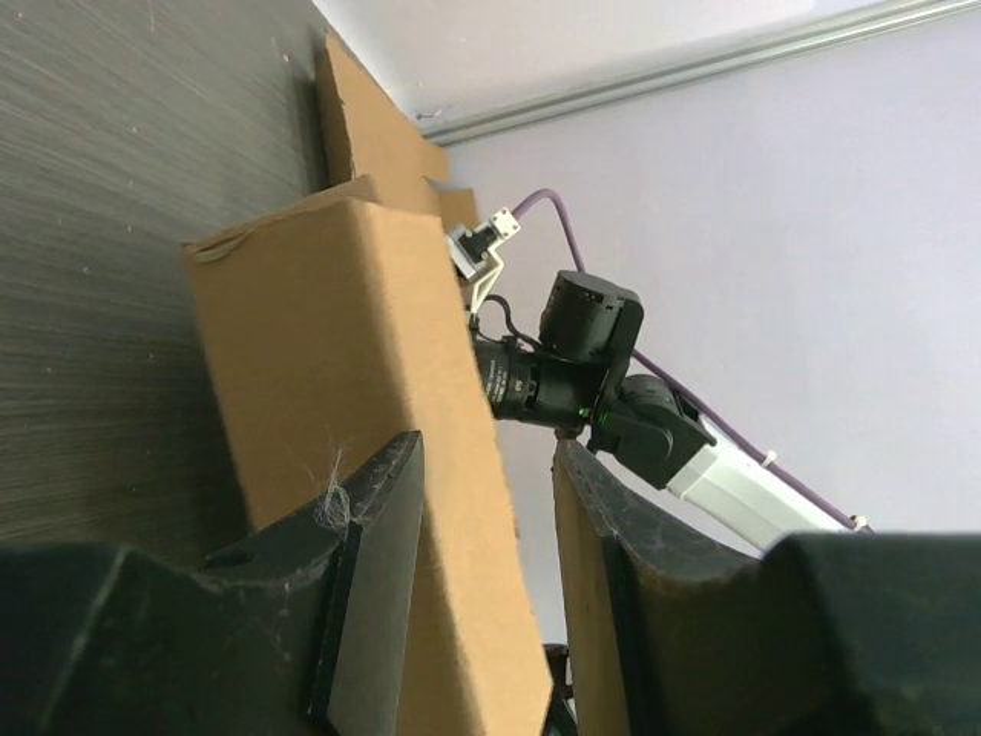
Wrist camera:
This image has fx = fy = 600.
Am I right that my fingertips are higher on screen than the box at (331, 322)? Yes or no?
no

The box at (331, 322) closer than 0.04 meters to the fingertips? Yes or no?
no

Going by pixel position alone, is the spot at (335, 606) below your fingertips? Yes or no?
yes

